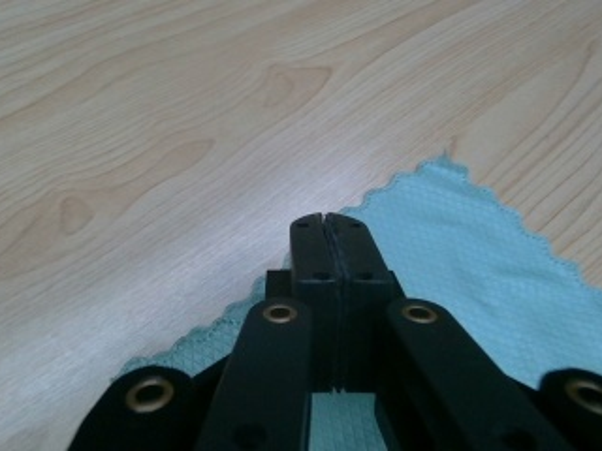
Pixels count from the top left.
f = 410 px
Along the camera's viewing axis, point <367, 83> is 18.8 centimeters out.
The scene depth at point <158, 335> is 12.8 centimeters.
Ranking point <490, 158> and point <53, 327> by depth, the farther comes out as point <490, 158>.
The 3D distance between point <123, 309> and point <367, 83> comes to 14.0 centimeters.
